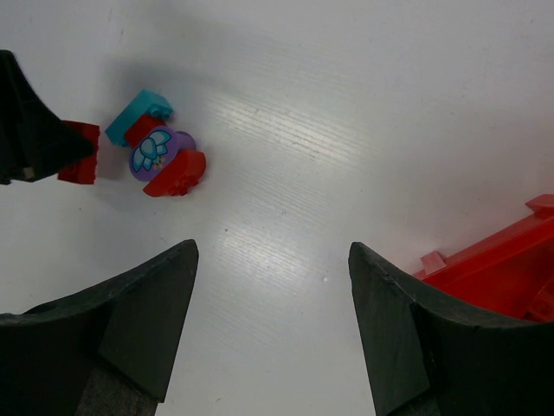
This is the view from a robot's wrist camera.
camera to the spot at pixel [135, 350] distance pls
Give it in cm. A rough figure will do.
9 cm
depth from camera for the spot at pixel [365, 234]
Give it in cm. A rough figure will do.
30 cm
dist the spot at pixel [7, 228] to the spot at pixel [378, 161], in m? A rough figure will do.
0.47 m
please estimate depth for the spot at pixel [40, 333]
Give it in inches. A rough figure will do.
2 in
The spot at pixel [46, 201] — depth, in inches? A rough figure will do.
16 in
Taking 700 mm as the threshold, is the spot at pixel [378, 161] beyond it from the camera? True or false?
false
